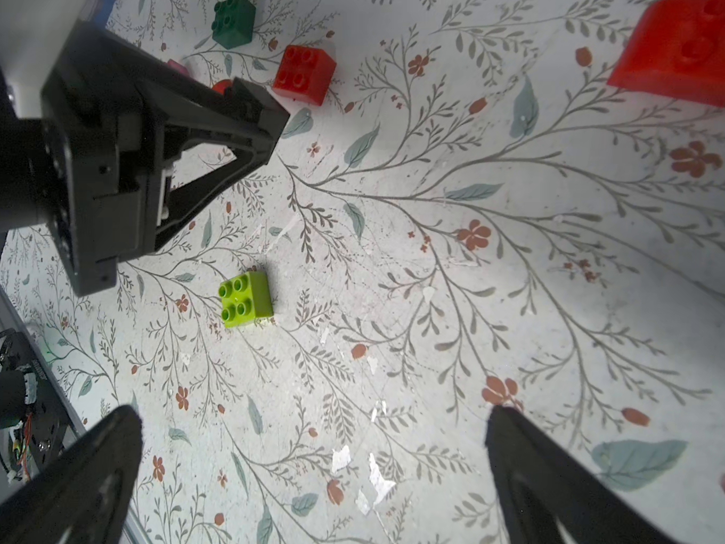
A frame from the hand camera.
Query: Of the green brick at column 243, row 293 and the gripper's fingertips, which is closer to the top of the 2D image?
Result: the green brick at column 243, row 293
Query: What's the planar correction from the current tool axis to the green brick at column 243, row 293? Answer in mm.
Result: left: 56 mm, then down: 70 mm
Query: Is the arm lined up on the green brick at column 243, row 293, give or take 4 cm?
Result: no
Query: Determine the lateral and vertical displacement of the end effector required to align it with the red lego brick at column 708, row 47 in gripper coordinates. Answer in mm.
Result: right: 149 mm, then up: 83 mm
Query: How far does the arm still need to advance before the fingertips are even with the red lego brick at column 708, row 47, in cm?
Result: around 8.9 cm
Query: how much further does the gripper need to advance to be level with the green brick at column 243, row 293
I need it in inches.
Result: around 5.8 in
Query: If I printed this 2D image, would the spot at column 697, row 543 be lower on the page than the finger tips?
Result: yes
